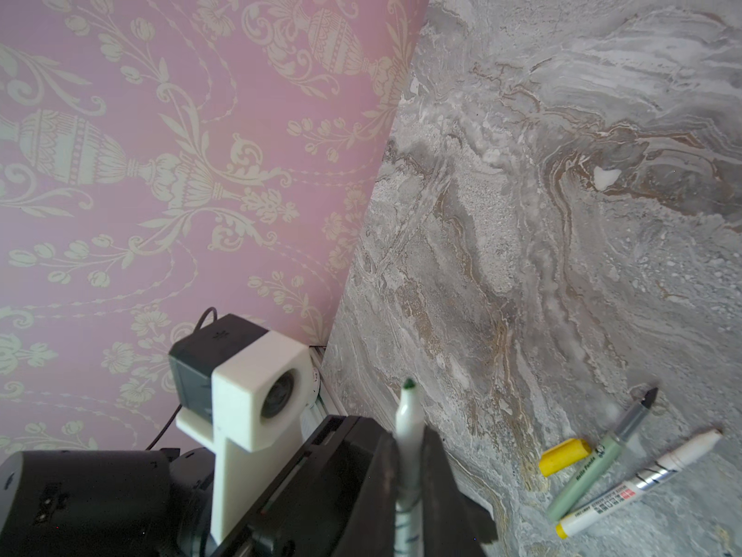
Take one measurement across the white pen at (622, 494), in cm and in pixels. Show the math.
Real span ≈ 12.7 cm
Edge pixels: (558, 534), (721, 433)
Span in the image = √((721 − 558)² + (534 − 433)²) = 192 px
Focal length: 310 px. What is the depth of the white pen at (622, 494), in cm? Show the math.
Depth = focal length × real span ÷ span in the image = 310 × 12.7 ÷ 192 = 20.5 cm
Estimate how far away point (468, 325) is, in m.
0.341
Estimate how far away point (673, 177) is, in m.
0.220
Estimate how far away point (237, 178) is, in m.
0.505
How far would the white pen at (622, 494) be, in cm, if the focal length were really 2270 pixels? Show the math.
Depth = focal length × real span ÷ span in the image = 2270 × 12.7 ÷ 192 = 150.2 cm
